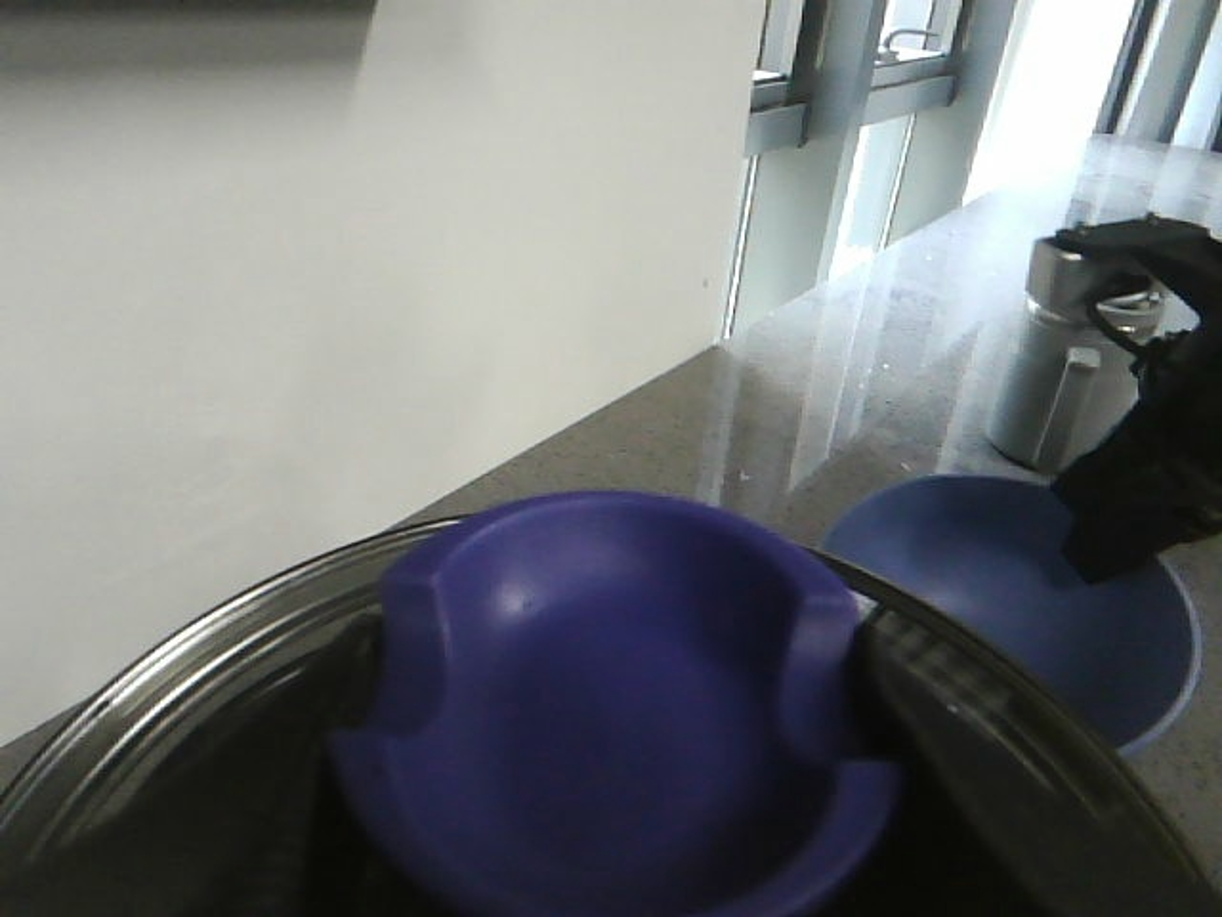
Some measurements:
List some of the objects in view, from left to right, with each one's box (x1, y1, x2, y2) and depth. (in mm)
1. blue bowl: [332, 493, 899, 917]; 106 mm
2. blue bowl: [825, 476, 1201, 753]; 425 mm

